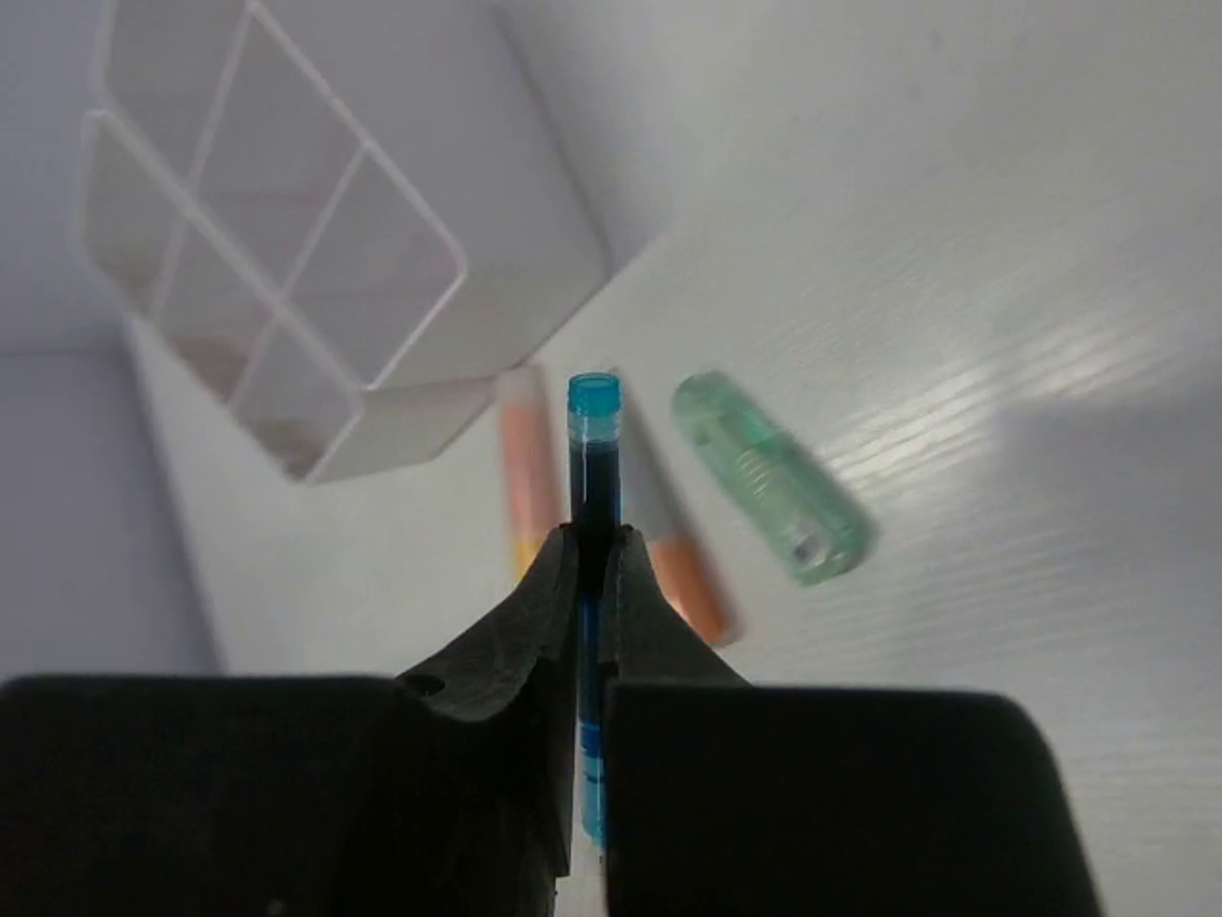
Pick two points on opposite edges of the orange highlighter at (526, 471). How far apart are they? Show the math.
True size ≈ 2.2 cm
Endpoints: (505, 474), (553, 469)
Apparent size = √((553 - 505)² + (474 - 469)²) = 48 px
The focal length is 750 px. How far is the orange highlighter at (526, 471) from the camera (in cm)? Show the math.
Distance from the camera = focal length × true size / apparent size = 750 × 2.2 / 48 = 34.4 cm
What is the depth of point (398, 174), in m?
0.240
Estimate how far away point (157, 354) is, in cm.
75.2
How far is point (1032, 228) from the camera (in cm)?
19.3
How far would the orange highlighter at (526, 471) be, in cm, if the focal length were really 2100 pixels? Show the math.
Distance from the camera = focal length × true size / apparent size = 2100 × 2.2 / 48 = 96.2 cm
